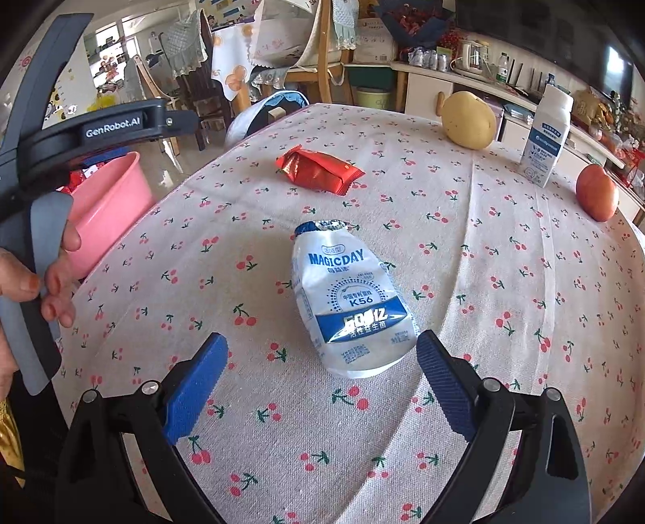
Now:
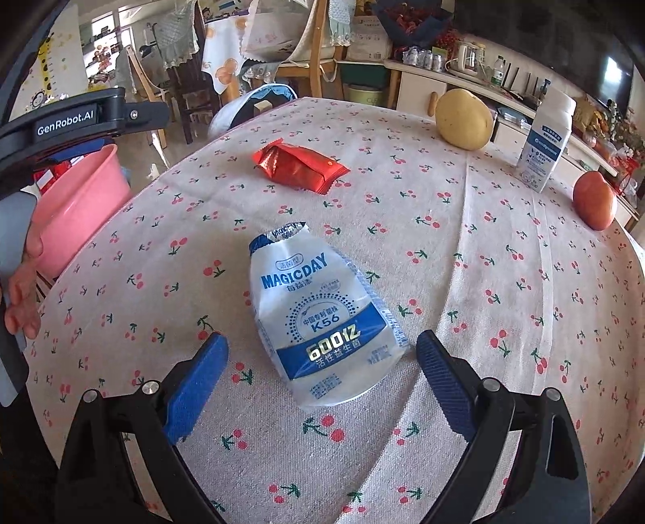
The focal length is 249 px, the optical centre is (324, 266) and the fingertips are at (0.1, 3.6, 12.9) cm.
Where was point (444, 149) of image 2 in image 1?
[450, 150]
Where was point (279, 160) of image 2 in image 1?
[300, 165]
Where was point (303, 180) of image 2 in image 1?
[323, 183]
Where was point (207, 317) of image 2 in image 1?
[243, 305]
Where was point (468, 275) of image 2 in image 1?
[474, 264]
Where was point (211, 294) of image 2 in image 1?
[245, 286]
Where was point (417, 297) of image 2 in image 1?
[429, 283]
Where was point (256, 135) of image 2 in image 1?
[274, 142]
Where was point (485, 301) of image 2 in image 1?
[490, 287]
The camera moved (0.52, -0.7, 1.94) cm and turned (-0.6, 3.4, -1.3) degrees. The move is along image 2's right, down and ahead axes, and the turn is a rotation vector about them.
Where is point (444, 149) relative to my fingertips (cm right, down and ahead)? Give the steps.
Same point in image 1: (450, 150)
Lens distortion: too large to triangulate
Estimated depth ≈ 25.0 cm
Right of the camera ≈ 14.4 cm
Down from the camera ≈ -14.1 cm
From the fingertips = (right, down, depth) − fingertips = (14.4, -14.1, 25.0) − (0.1, 3.6, 12.9) = (14.3, -17.7, 12.1) cm
Between the fingers? no
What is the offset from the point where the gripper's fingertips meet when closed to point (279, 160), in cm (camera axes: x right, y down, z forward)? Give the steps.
Same point in image 1: (300, 165)
Lens distortion: small
Without the rotation = (300, 165) rotated by (0.6, -3.4, 1.3) degrees = (287, 161)
Disparity in x = 287 − 279 = 8 px, too small to triangulate
Estimated depth ≈ 19.5 cm
Right of the camera ≈ -3.8 cm
Down from the camera ≈ -9.0 cm
From the fingertips = (right, down, depth) − fingertips = (-3.8, -9.0, 19.5) − (0.1, 3.6, 12.9) = (-3.9, -12.6, 6.6) cm
Between the fingers? no
